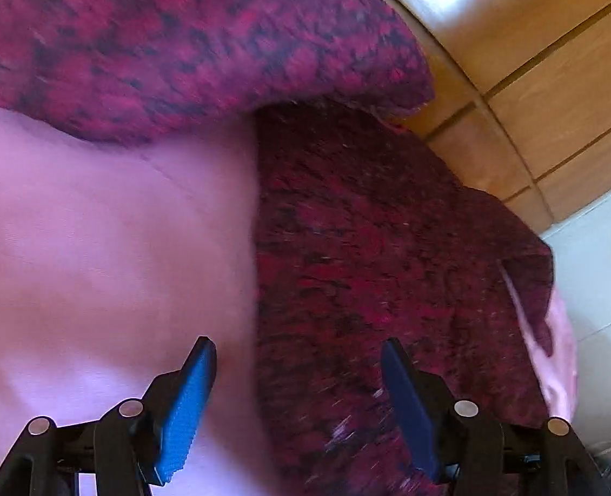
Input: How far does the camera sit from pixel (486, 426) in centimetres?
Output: 6.5 centimetres
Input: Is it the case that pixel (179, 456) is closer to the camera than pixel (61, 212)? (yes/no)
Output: yes
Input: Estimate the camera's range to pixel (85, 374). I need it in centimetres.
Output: 9.5 centimetres
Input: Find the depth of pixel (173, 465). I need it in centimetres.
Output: 6.7 centimetres
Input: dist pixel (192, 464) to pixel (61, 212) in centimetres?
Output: 11.8 centimetres
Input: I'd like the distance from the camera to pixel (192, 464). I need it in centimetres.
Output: 10.1 centimetres
